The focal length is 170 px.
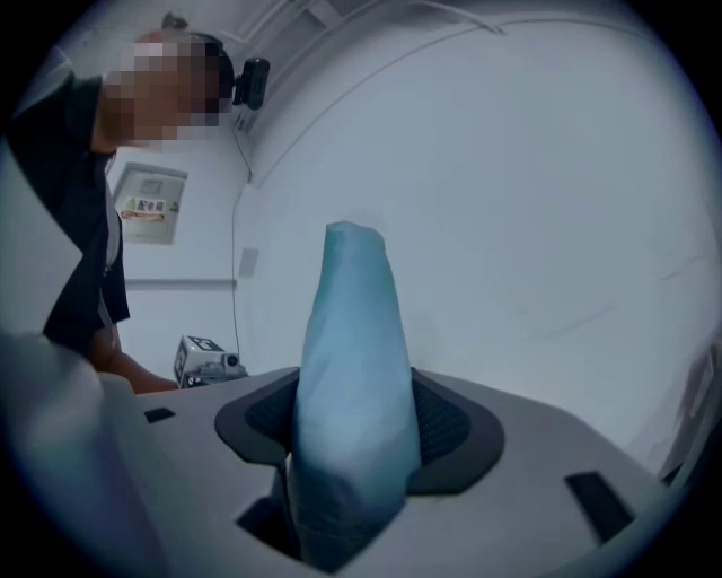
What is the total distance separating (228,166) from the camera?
0.963 m

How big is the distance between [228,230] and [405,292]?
115.1 cm

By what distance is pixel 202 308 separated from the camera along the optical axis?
76.4 centimetres

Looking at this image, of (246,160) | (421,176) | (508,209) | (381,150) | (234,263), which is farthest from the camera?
(246,160)

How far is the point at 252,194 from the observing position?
39.60 inches

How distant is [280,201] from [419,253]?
0.827m

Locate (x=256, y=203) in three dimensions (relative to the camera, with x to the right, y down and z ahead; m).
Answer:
(-0.732, -0.579, 1.018)

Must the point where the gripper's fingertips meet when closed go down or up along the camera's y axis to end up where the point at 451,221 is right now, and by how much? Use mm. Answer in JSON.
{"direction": "up", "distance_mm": 220}

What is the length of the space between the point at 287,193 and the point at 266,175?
0.398 metres

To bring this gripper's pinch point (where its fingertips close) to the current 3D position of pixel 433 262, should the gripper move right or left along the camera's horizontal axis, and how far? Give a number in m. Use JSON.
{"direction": "right", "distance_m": 0.196}

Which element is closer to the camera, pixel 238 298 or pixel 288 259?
pixel 288 259

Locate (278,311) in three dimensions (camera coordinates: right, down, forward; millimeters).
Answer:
(-448, 130, 860)

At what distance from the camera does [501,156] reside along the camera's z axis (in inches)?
11.94

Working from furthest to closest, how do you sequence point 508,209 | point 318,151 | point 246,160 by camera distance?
point 246,160, point 318,151, point 508,209

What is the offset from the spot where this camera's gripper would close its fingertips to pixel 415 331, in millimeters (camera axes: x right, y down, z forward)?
(158, 72, 354)

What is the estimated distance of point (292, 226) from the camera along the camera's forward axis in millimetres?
776

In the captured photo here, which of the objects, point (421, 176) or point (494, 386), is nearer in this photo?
point (494, 386)

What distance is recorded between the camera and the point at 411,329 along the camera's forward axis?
467 millimetres

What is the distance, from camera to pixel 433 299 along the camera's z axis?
1.417 feet

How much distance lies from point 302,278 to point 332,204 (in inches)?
13.14

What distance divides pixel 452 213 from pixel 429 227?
7.2cm

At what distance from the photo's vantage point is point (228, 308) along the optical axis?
2.892 ft

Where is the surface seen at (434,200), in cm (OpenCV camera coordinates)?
(19.9, -23.5, 41.7)

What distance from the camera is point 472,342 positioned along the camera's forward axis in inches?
14.80

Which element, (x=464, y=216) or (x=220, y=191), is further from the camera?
(x=220, y=191)

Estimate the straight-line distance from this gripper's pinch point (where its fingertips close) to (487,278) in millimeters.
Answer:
403

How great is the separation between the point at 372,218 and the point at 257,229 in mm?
866
